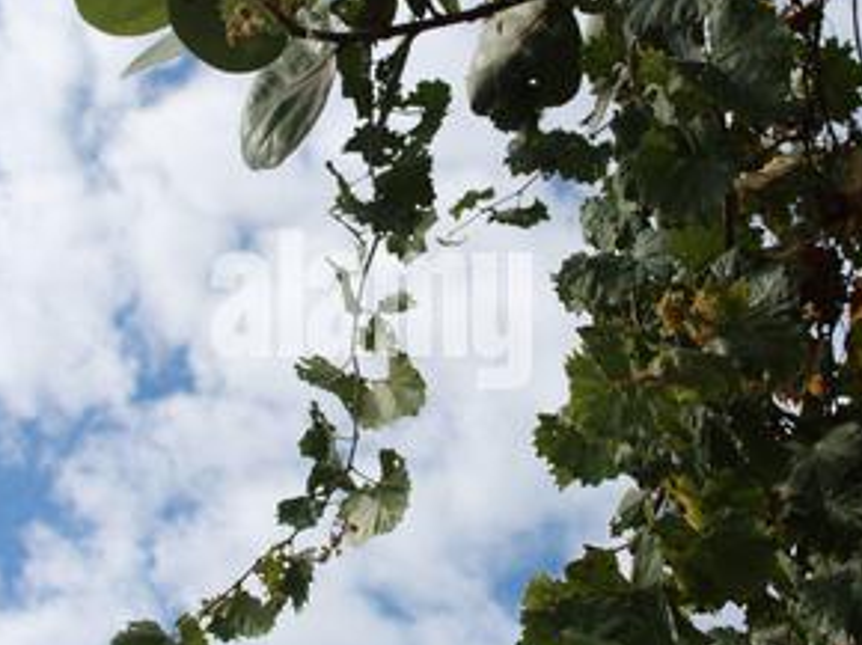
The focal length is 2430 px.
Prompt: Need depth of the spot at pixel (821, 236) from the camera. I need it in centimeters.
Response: 180.5 centimeters

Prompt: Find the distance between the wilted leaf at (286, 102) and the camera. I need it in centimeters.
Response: 194.2 centimeters

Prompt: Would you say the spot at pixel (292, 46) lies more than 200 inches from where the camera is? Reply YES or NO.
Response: NO

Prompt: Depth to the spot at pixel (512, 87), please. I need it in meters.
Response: 1.927 meters

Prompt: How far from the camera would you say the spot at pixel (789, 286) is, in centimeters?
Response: 173.3 centimeters

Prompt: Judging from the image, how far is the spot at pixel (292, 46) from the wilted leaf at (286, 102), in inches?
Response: 2.0 inches

